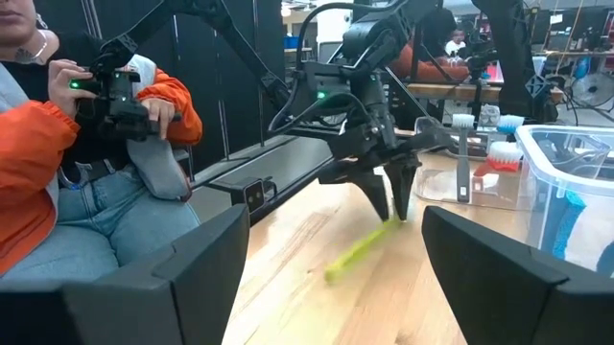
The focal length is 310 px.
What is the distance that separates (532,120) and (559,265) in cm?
69.5

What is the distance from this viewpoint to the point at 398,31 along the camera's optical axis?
1.250 ft

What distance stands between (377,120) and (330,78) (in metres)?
0.08

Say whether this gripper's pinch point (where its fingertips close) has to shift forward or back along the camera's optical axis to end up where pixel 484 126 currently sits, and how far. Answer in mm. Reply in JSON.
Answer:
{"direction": "forward", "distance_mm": 552}

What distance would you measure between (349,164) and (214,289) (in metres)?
0.34

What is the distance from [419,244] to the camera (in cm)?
40.1

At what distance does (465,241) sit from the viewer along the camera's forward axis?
0.08 m

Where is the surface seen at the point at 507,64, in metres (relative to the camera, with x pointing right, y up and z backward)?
(0.392, 0.213, -0.601)

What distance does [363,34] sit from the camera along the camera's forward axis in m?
0.38

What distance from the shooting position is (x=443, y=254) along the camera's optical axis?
0.09 metres

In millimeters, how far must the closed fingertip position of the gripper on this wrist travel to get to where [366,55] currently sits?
316

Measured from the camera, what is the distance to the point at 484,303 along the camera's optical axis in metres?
0.07

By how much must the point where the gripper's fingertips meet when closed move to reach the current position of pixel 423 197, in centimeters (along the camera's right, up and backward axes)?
(17.7, -2.1, -39.1)

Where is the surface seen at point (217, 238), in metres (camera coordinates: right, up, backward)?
(-0.023, -0.017, -0.079)

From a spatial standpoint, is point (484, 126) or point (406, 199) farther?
point (484, 126)

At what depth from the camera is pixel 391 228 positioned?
1.434 ft

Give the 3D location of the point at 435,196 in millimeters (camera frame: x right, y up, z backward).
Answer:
(205, -38, -496)

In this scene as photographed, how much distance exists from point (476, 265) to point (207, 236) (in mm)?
68

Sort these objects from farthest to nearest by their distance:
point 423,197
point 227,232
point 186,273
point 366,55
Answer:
point 423,197
point 366,55
point 227,232
point 186,273

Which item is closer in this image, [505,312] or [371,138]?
[505,312]

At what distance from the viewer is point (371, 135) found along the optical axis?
0.38 meters

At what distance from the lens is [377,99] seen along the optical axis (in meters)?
0.38

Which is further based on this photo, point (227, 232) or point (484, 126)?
point (484, 126)

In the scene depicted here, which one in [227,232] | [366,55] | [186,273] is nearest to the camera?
[186,273]

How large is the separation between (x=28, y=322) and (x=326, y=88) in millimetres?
368

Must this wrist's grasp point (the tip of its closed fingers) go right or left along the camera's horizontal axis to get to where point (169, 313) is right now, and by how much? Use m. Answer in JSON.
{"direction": "left", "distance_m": 0.037}
